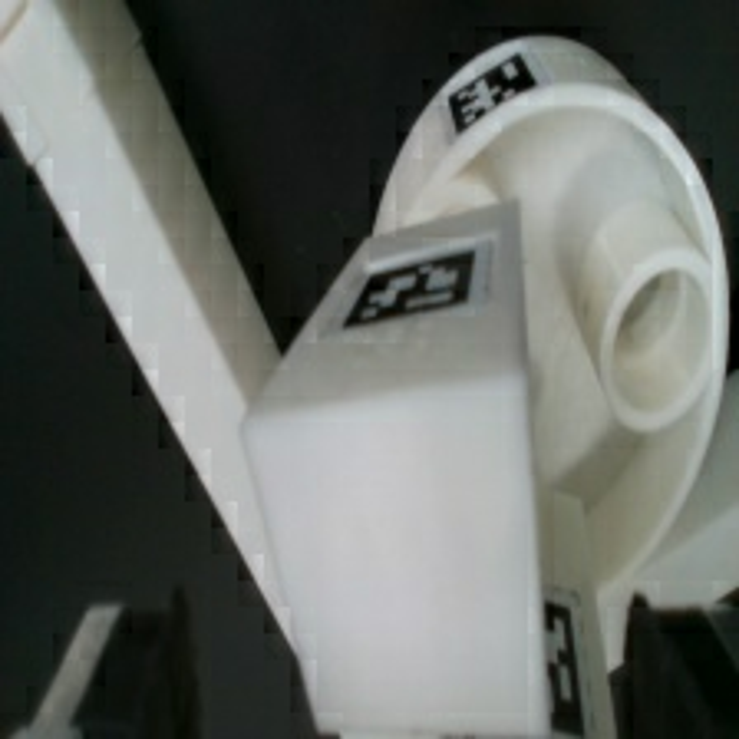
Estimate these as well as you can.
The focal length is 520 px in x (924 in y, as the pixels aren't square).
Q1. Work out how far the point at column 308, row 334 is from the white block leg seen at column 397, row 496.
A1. 26 mm

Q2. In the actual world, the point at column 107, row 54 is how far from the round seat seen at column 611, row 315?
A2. 135 mm

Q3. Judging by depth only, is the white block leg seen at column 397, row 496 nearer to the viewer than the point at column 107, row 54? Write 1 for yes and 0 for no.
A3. 1

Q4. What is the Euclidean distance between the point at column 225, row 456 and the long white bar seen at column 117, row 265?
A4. 41 mm

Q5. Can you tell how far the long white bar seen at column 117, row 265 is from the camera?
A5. 133 mm

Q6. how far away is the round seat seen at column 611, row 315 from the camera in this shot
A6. 139 mm

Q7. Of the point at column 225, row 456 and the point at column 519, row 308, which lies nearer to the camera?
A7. The point at column 519, row 308

